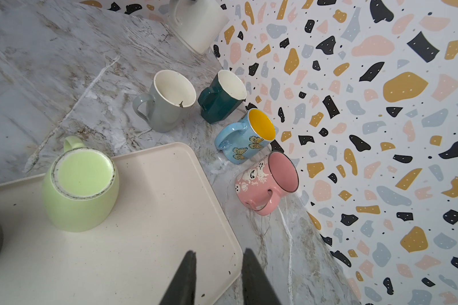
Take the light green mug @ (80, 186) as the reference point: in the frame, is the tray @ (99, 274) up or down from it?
down
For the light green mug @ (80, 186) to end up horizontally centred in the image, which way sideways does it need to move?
right
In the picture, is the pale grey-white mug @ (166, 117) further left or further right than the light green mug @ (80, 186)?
right
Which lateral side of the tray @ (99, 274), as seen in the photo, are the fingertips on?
right
